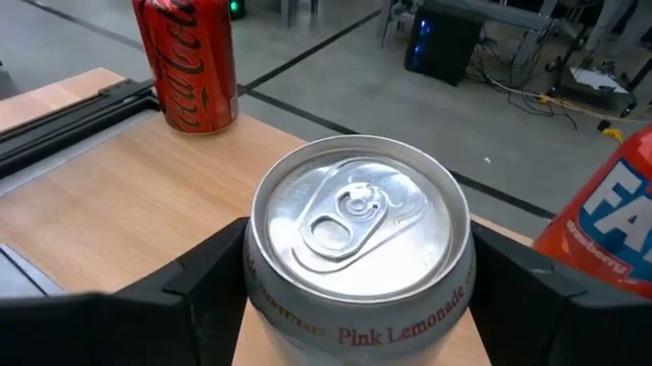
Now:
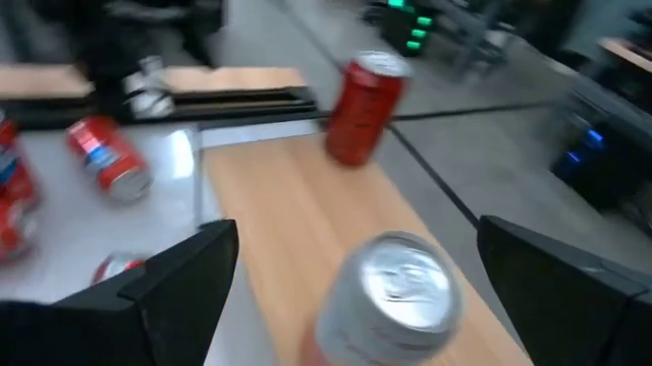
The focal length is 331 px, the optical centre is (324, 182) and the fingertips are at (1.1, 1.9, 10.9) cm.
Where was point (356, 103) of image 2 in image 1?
[169, 40]
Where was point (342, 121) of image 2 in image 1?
[168, 74]
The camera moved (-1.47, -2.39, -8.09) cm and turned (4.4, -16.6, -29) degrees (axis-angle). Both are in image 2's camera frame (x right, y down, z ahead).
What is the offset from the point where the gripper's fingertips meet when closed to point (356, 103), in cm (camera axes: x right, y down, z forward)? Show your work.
Same point in image 1: (169, 40)
Lens distortion: small
With the camera's turn undone = (169, 40) rotated by (-4.4, 16.6, 29) degrees = (346, 46)
Shift in y = 46 - 103 = -57 px
Pixels from centre = 46 - 182 = -136 px
Depth = (focal length · move down - pixels from centre · move ahead) / shift = (331 · (-2.39) - (-136) · (-8.09)) / (-57) = (-791.09 - 1100.24) / (-57) = -1891.33 / (-57) = 33.2 cm
Right of the camera = (x - centre x) · depth / focal length = (356 - 324) · 33.2 / 331 = 3.2 cm
Down from the camera = (y - centre y) · depth / focal length = (103 - 182) · 33.2 / 331 = -7.9 cm
Offset = (right, down, depth) - fingertips = (3.2, -7.9, 33.2) - (1.1, 1.9, 10.9) = (2.1, -9.8, 22.3) cm
Between the fingers? no
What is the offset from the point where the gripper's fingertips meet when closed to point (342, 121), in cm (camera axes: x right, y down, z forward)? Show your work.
Same point in image 1: (168, 74)
Lens distortion: small
With the camera's turn undone = (168, 74) rotated by (-4.4, 16.6, 29) degrees = (330, 73)
Shift in y = 73 - 121 = -48 px
Pixels from centre = 73 - 182 = -109 px
Depth = (focal length · move down - pixels from centre · move ahead) / shift = (331 · (-2.39) - (-109) · (-8.09)) / (-48) = (-791.09 - 881.81) / (-48) = -1672.9 / (-48) = 34.9 cm
Right of the camera = (x - centre x) · depth / focal length = (342 - 324) · 34.9 / 331 = 1.9 cm
Down from the camera = (y - centre y) · depth / focal length = (121 - 182) · 34.9 / 331 = -6.4 cm
Offset = (right, down, depth) - fingertips = (1.9, -6.4, 34.9) - (1.1, 1.9, 10.9) = (0.8, -8.3, 24.0) cm
Between the fingers? no
